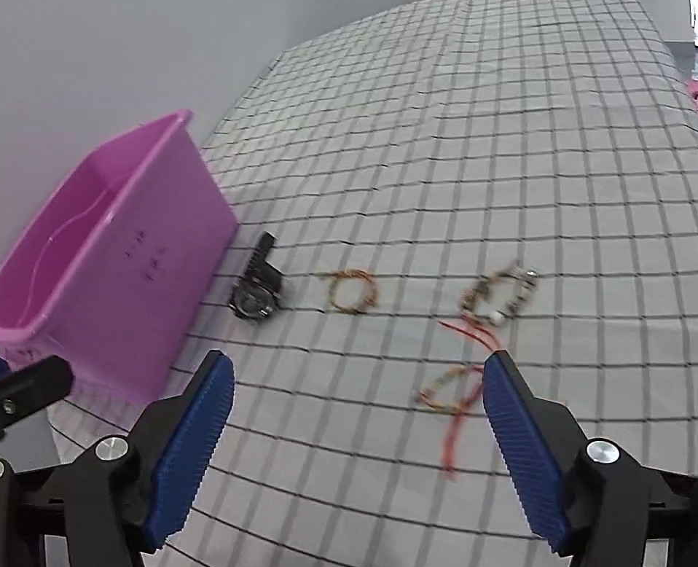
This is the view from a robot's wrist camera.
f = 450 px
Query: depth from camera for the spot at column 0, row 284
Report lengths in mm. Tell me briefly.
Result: The spot at column 0, row 284 appears at a camera distance of 469 millimeters.
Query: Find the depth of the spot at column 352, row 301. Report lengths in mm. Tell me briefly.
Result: Measured from the camera, the spot at column 352, row 301 is 468 millimeters away.
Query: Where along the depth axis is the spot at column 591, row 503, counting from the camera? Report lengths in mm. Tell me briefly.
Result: The camera is separated from the spot at column 591, row 503 by 65 millimeters.
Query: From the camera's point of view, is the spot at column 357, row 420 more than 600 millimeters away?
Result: No.
